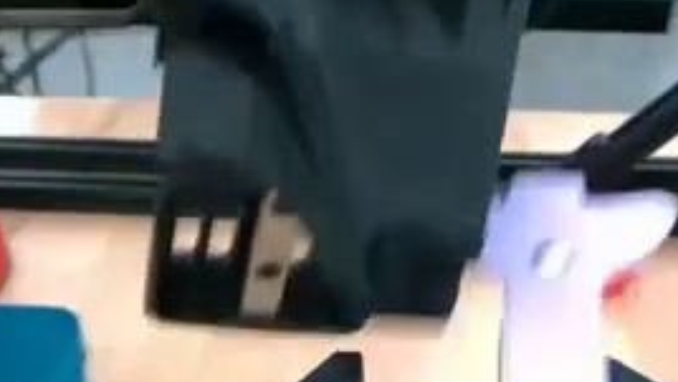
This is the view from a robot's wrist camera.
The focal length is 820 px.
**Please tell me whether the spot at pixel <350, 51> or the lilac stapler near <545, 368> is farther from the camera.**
The spot at pixel <350, 51>.

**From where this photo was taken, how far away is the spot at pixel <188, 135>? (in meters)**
0.155 meters.

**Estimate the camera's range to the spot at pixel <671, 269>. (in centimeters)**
49.1 centimeters.

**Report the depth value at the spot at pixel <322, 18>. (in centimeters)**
11.5 centimeters.

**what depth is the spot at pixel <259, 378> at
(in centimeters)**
43.2 centimeters.

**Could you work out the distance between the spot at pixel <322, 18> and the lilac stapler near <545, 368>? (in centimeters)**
5.7 centimeters.

